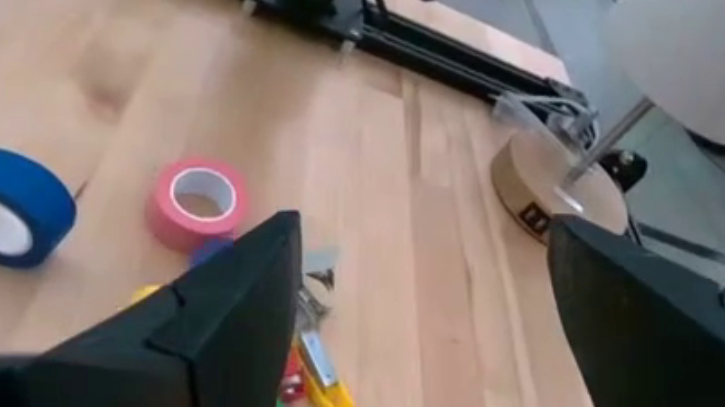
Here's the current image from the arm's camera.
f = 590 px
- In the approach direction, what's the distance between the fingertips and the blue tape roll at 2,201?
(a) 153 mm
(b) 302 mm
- (a)
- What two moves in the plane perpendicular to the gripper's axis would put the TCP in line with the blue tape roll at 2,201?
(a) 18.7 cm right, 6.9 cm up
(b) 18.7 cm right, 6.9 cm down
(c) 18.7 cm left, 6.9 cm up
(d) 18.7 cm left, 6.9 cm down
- (d)
